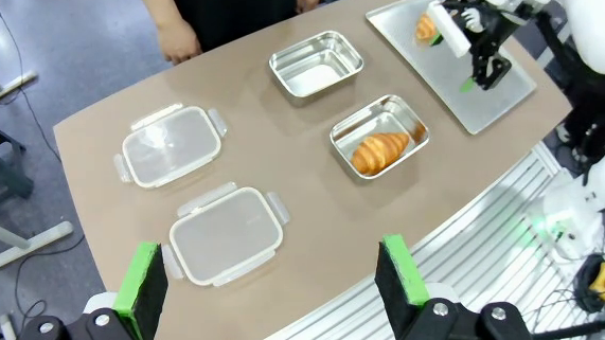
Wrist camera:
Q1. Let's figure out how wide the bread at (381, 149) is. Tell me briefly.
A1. The width of the bread at (381, 149) is 68 millimeters.

